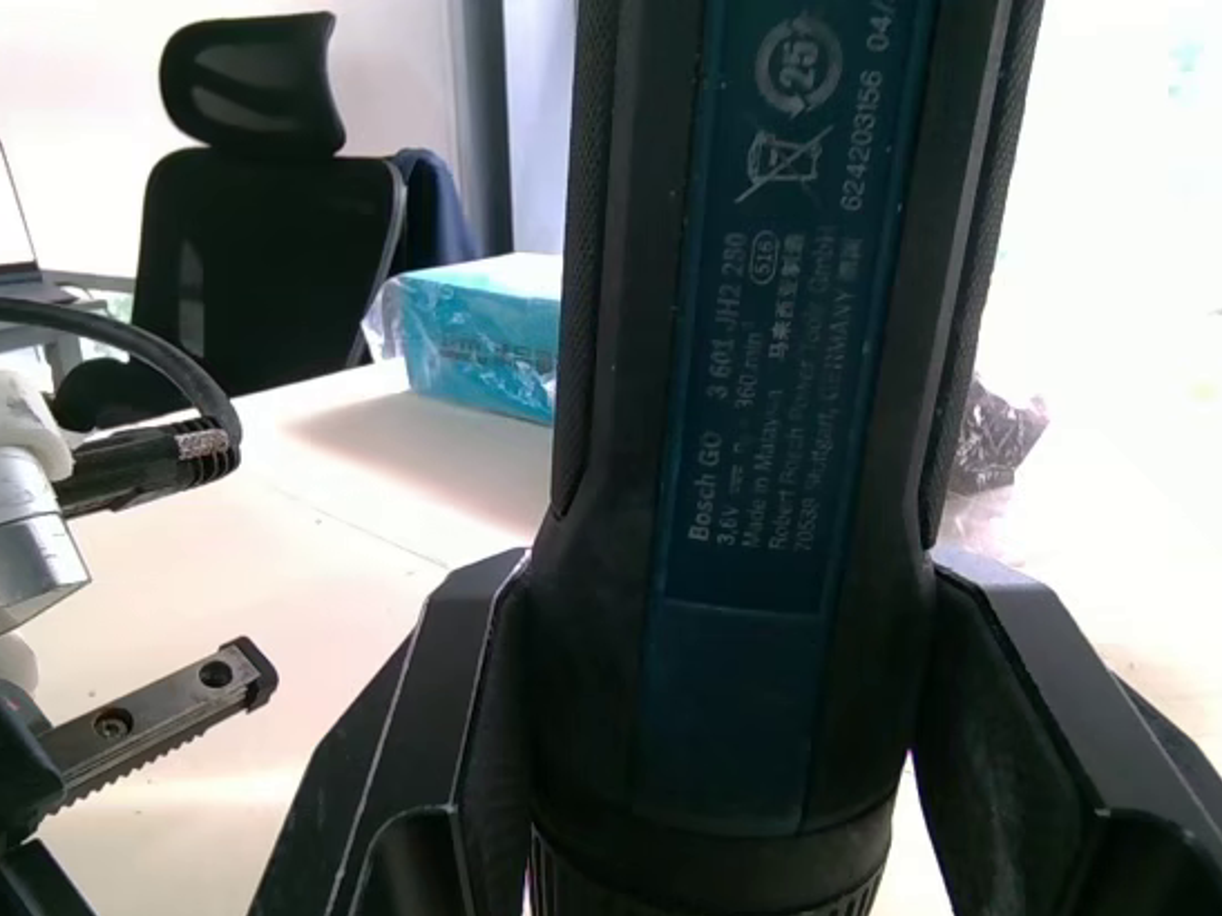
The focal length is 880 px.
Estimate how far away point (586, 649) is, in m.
0.076
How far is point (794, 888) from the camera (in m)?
0.080
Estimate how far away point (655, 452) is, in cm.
6.8
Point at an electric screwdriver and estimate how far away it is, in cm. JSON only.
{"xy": [771, 296], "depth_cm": 6.4}
